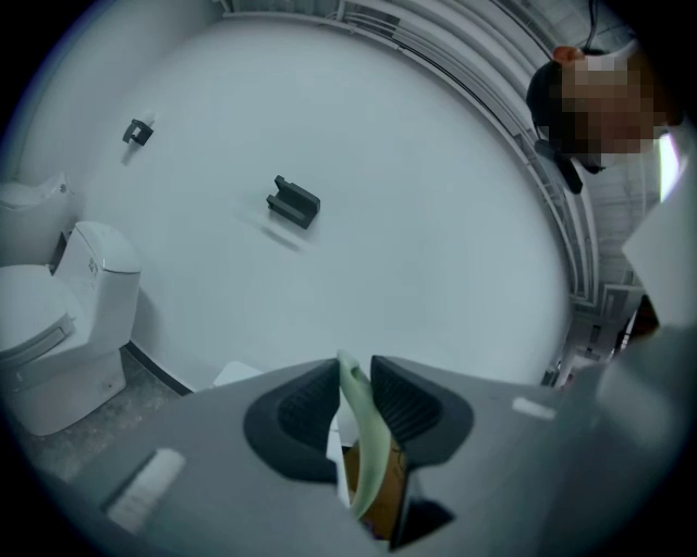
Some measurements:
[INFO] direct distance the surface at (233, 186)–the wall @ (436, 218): 882mm
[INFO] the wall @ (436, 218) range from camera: 695mm
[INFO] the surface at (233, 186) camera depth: 512mm
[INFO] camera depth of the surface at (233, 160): 498mm
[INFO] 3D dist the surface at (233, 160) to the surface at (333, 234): 535mm
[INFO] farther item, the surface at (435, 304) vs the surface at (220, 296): The surface at (435, 304)
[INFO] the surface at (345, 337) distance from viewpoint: 648mm
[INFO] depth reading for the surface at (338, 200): 603mm
